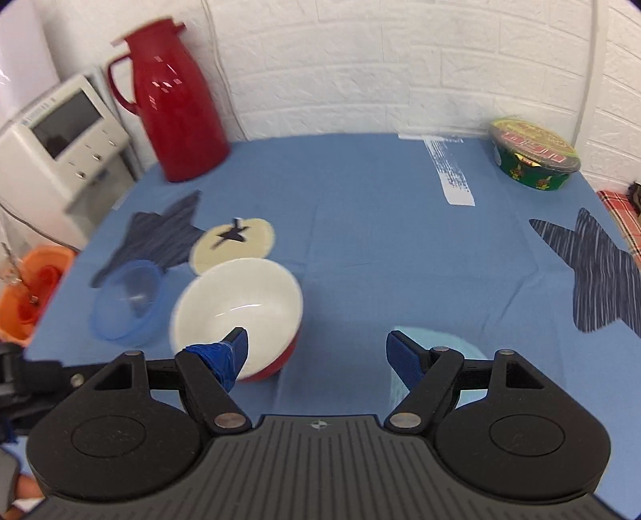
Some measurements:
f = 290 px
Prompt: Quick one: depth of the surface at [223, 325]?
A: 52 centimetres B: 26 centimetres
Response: B

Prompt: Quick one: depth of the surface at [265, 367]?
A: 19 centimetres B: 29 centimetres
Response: A

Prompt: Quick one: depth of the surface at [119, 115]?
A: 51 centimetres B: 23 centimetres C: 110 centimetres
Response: A

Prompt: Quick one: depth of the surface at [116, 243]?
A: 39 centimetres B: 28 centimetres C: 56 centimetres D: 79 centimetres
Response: A

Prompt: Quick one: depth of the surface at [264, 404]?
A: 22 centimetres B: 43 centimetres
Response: A

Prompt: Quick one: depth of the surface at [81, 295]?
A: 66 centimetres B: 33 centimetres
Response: B

